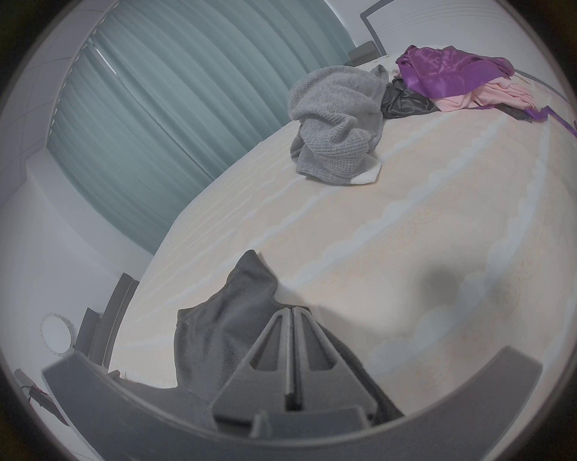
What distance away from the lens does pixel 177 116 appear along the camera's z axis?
94.5cm

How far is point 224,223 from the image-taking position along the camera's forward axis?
0.300 metres

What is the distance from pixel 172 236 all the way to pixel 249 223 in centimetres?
66.8

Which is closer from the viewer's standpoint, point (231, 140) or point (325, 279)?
point (325, 279)

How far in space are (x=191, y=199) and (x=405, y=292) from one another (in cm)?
181.4

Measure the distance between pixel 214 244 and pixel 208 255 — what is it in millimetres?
25

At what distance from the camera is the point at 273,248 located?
166 millimetres

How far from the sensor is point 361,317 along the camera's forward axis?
8.1 cm

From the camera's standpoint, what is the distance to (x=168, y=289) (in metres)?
0.283

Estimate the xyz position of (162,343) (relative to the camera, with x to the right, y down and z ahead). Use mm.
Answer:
(-206, 185, 174)

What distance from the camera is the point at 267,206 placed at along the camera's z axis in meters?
0.237

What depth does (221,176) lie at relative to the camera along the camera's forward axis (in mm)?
849

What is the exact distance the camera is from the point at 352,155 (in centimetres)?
13.2

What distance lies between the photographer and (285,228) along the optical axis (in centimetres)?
17.6

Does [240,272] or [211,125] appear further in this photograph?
[211,125]

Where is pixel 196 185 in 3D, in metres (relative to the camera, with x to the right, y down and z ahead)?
(-0.912, -0.450, 1.387)

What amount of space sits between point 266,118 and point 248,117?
0.492ft

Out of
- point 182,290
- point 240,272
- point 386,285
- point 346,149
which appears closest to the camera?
point 386,285

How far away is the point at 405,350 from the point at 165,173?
1.856 metres

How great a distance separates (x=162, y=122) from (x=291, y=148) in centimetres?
148.0

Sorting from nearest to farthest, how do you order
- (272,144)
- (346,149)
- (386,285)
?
(386,285) < (346,149) < (272,144)

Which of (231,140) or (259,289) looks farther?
(231,140)

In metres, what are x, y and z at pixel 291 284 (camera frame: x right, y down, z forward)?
(0.003, 0.044, 0.125)
